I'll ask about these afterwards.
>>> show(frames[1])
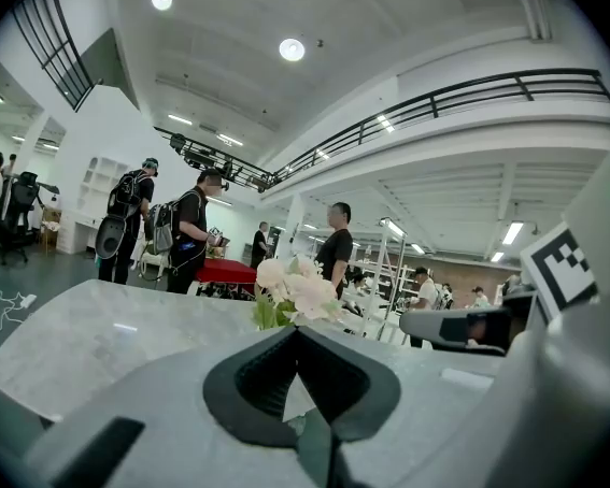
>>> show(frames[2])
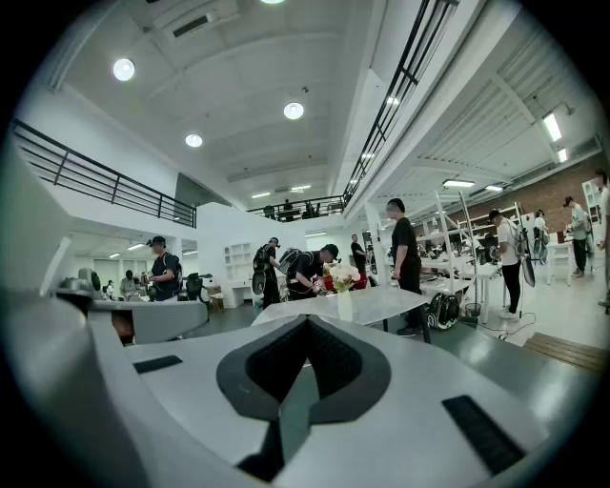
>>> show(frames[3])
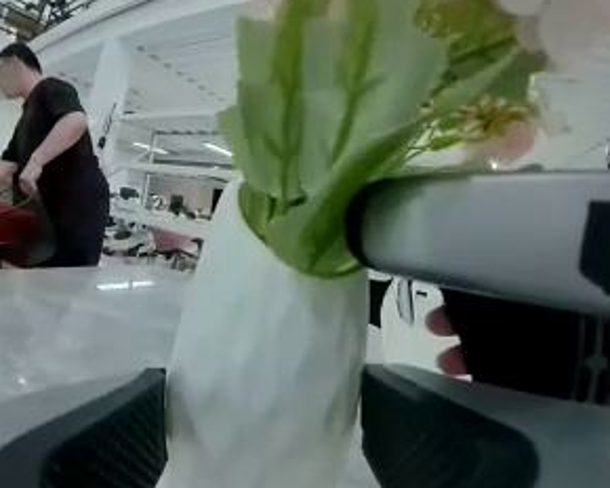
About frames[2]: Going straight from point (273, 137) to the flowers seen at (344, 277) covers 6.32 m.
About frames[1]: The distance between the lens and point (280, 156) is 6.06 m.
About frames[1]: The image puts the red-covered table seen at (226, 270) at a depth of 1.50 m.
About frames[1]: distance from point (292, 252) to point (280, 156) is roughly 4.76 m
